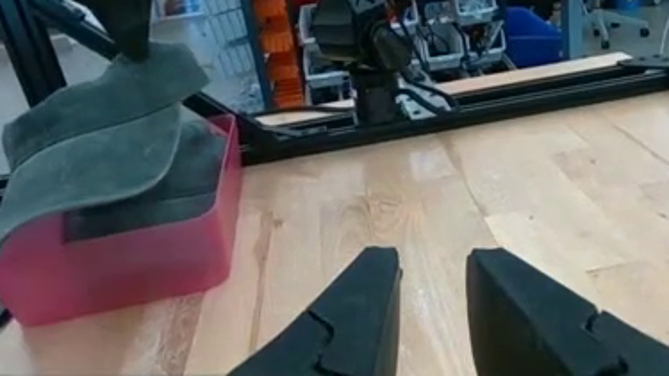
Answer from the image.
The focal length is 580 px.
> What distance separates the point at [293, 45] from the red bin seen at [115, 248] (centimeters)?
233.1 cm.
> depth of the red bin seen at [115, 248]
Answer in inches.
17.5 in.
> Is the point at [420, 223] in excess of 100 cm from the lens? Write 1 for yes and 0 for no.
0
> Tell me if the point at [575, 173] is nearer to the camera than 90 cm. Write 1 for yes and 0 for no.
1
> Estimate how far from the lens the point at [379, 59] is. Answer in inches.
25.0 in.
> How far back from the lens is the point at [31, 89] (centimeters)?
64.0 cm.
